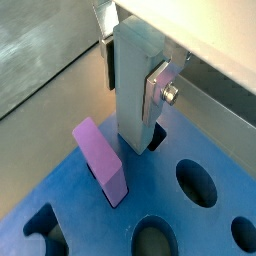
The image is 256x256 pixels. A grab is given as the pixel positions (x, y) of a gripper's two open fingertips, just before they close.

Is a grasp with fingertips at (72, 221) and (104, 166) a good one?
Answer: No

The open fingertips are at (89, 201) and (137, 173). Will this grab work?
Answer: Yes

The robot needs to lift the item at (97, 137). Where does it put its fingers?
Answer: [[84, 184], [118, 150]]

